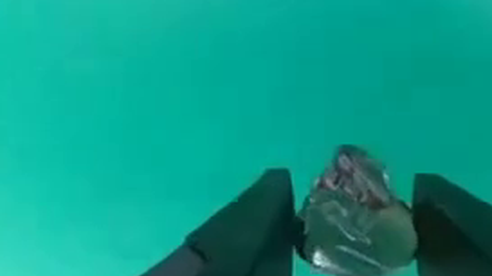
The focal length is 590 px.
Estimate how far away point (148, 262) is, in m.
0.167
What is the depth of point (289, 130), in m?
0.151
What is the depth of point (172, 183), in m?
0.161
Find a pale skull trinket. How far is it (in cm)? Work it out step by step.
Location: (354, 217)
Opposite edges: (310, 194), (415, 247)
Size in pixels = √((415 - 310)² + (247 - 194)²) = 118 px
Actual size ≈ 1.9 cm
Distance from the camera = focal length × actual size / size in pixels = 590 × 1.9 / 118 = 9.5 cm
